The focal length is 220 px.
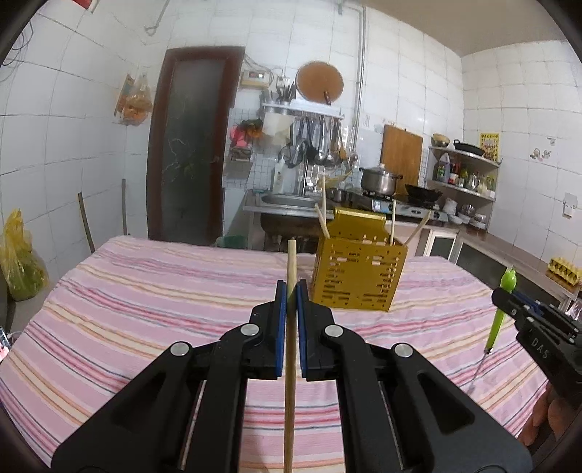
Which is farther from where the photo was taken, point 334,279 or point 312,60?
point 312,60

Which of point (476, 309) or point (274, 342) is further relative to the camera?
point (476, 309)

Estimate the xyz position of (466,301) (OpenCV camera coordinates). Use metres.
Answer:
(0.421, 0.167, 0.400)

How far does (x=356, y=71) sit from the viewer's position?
144.0cm

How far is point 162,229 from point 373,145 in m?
1.849

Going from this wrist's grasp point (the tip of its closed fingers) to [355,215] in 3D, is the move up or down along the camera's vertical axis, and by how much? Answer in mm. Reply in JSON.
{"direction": "up", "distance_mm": 66}

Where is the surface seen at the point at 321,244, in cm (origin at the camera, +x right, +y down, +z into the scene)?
(5.2, 2.1, 38.7)

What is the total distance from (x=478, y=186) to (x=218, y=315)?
2149 mm

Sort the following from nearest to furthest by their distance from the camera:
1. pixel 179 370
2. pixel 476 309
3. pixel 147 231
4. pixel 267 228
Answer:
pixel 179 370 < pixel 476 309 < pixel 267 228 < pixel 147 231

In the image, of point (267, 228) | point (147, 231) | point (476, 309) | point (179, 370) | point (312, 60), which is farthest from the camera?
point (147, 231)

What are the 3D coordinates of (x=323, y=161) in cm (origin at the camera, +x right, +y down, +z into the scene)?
(23.5, -50.5, 154.0)

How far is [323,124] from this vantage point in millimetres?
1494

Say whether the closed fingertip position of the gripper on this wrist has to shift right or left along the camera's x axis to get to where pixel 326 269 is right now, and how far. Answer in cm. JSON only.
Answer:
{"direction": "right", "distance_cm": 5.8}

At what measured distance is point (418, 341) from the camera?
0.294 metres

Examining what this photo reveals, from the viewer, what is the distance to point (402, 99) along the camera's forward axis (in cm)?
155.7

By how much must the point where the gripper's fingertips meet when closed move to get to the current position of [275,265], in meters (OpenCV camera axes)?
(-0.036, 0.040, 0.381)

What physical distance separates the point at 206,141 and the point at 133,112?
26.21 inches

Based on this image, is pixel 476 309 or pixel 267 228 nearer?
pixel 476 309

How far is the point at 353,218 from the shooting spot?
0.419 meters

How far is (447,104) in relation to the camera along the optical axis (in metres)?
1.618

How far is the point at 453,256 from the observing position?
4.537 feet

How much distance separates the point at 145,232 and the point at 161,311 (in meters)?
1.673

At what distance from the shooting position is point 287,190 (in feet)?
5.298

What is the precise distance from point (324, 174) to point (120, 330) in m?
1.564

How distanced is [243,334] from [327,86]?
5.951 ft

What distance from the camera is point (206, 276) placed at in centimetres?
41.8

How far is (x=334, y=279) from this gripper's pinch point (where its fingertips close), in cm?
25.6
